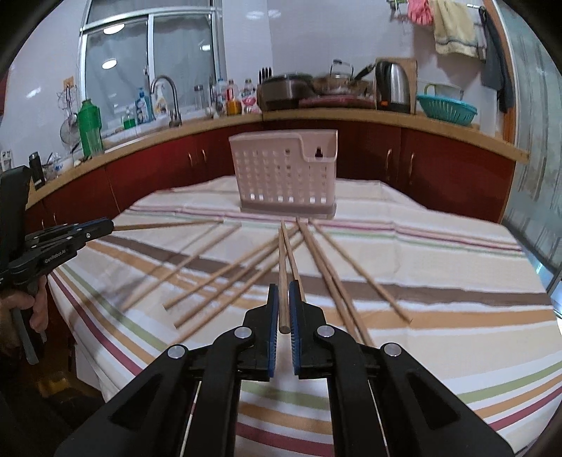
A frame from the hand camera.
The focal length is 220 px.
Query: Range to the spot at pixel (460, 259) (centimeters)? Just the number.
Result: 24.5
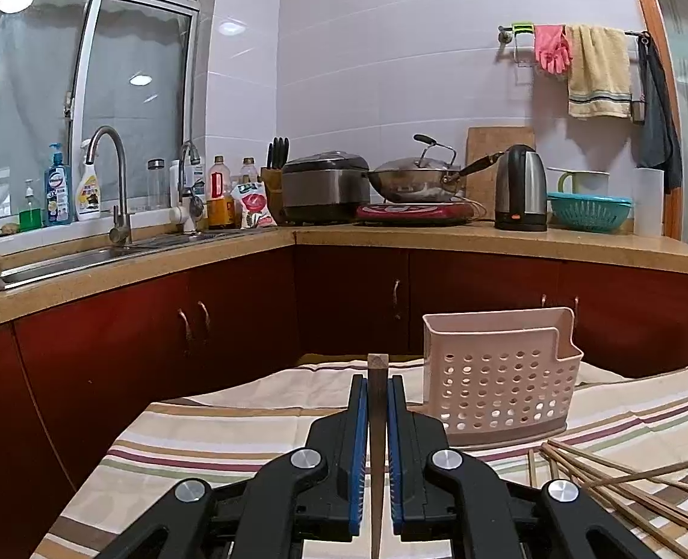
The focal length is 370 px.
Query: Range to the spot at pixel (366, 179) (centimeters)? Just the number.
Result: 122.8
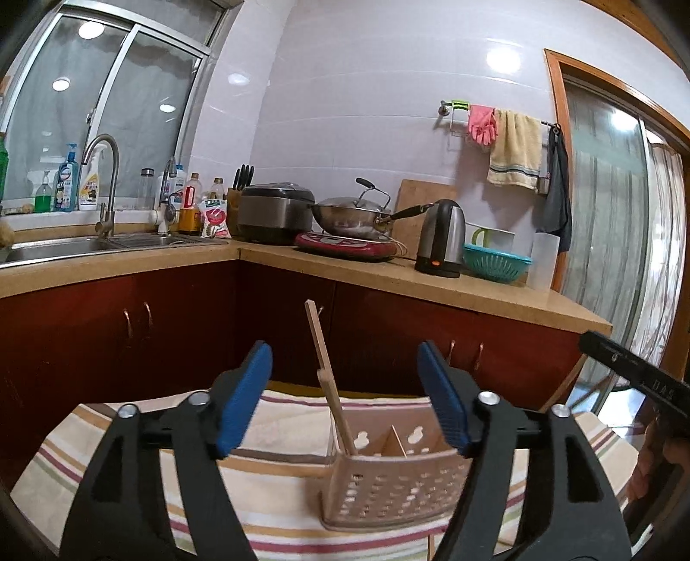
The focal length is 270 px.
Query: Range to the spot at pixel (273, 75) (centimeters)? Just the number.
Result: 133.5
